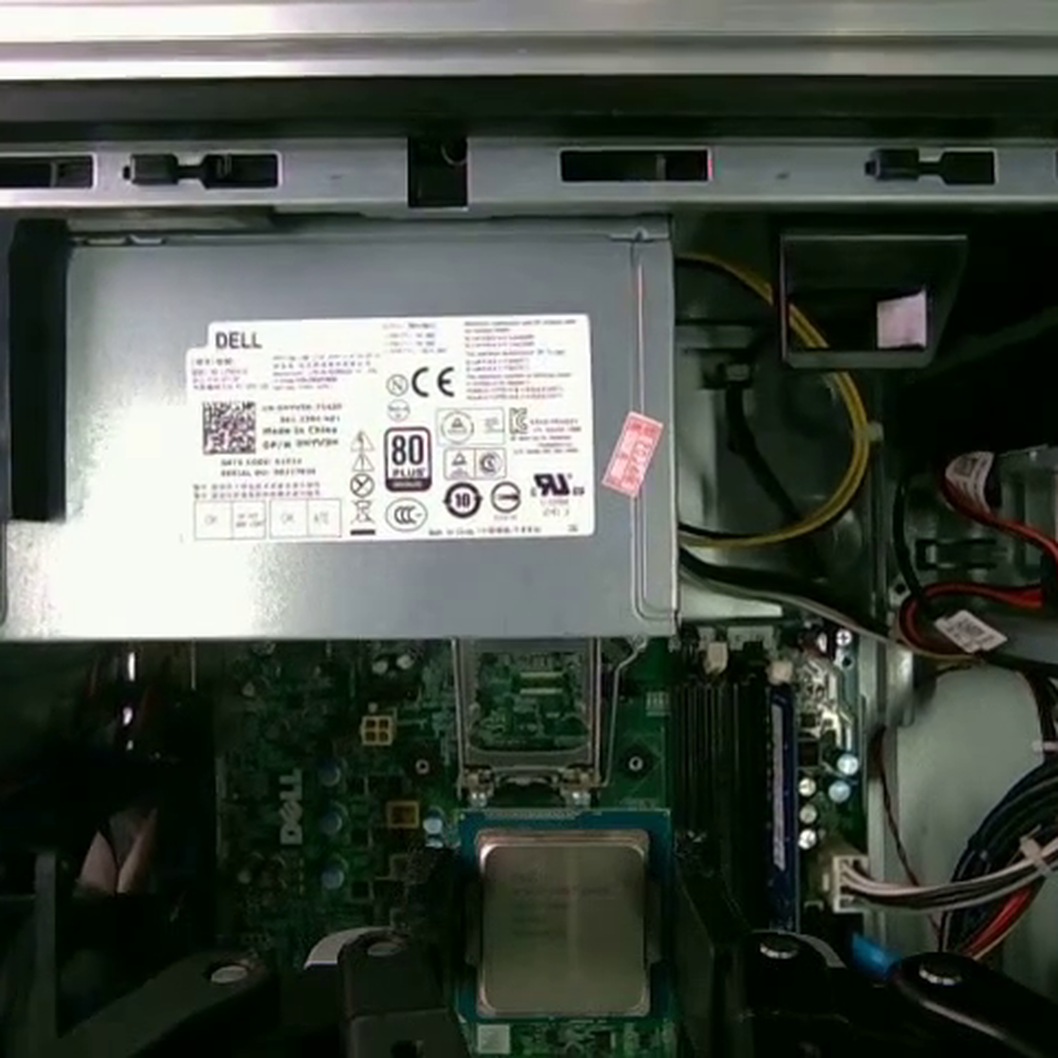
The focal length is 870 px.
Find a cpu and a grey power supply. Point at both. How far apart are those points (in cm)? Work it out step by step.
Cpu: at (563, 920), depth ≈ 15.0 cm
Grey power supply: at (340, 419), depth ≈ 16.6 cm
Difference across the image ≈ 9.8 cm
Depth difference = 16.6 − 15.0 = 1.6 cm
Total distance = √(difference across the image² + depth difference²) = √(9.8² + 1.6²) = 9.9 cm
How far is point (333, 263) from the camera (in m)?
0.17
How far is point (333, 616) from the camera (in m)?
0.17
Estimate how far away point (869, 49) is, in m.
0.15
